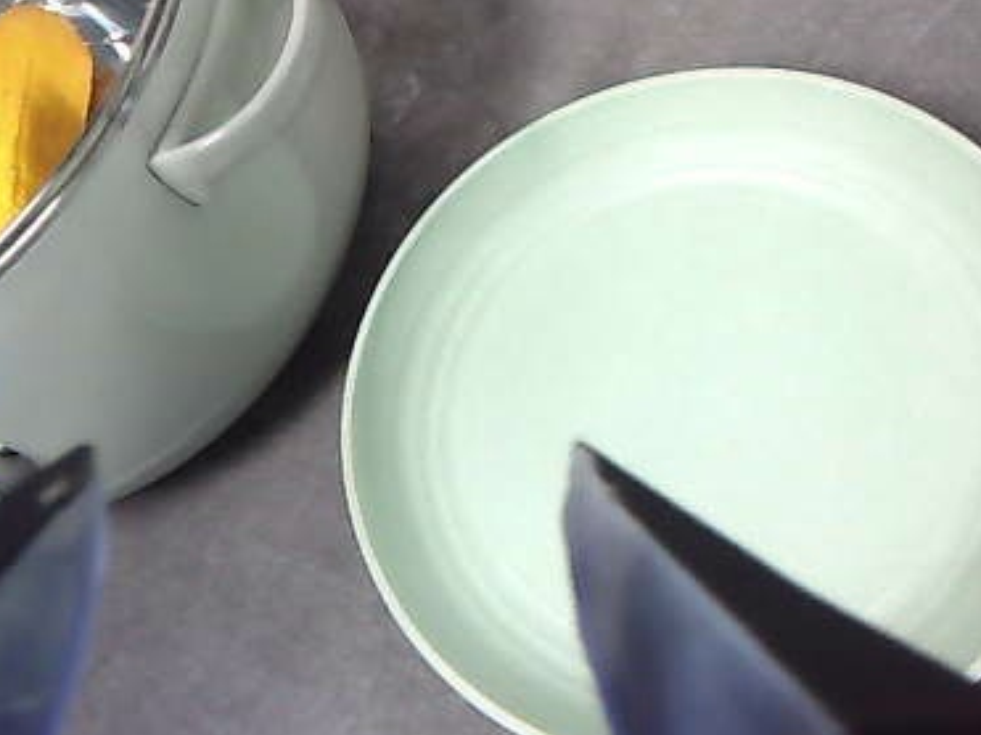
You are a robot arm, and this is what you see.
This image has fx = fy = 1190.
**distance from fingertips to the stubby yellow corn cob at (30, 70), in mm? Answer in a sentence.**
From the end effector fingertips to the stubby yellow corn cob at (30, 70) it is 312 mm.

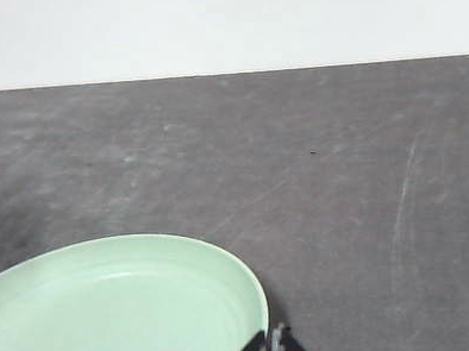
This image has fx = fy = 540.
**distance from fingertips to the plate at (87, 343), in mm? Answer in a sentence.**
From the end effector fingertips to the plate at (87, 343) it is 215 mm.

